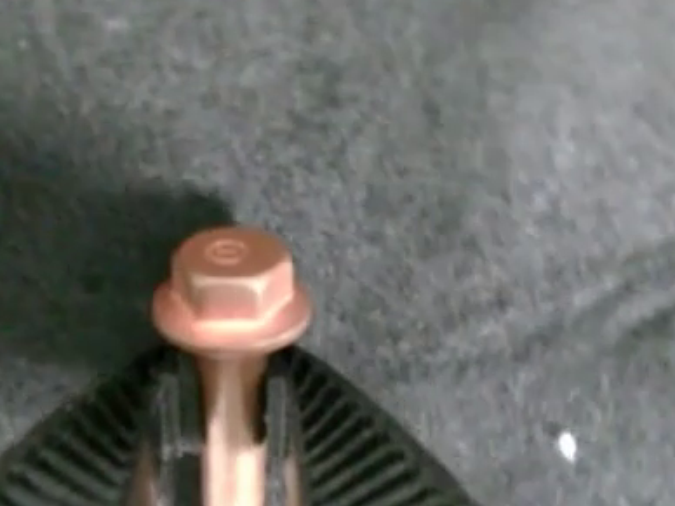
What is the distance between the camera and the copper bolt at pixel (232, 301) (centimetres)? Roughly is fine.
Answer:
10 centimetres or so.
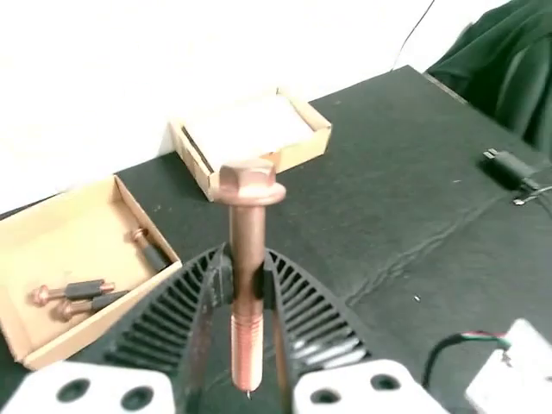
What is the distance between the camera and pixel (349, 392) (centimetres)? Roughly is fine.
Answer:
7 centimetres or so.
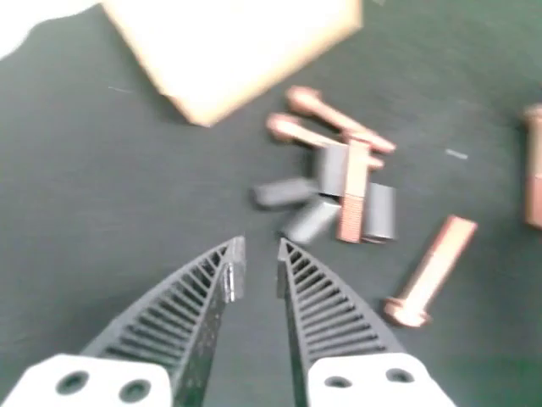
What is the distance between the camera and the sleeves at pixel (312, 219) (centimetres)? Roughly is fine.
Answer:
24 centimetres or so.
